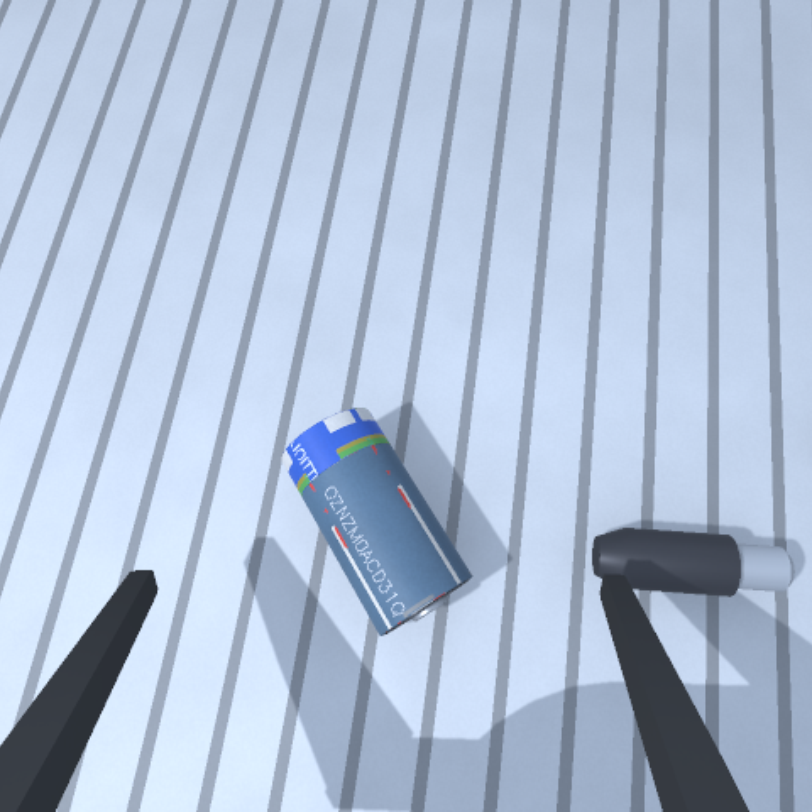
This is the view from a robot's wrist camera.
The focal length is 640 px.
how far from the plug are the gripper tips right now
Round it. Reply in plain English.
The fingertips are 7 cm from the plug.

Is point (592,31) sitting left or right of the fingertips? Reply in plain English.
Confirmed: right.

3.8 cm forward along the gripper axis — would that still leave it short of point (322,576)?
No

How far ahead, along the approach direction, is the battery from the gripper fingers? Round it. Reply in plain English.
About 1 cm.

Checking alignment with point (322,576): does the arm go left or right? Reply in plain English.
Left, as far as I can tell.

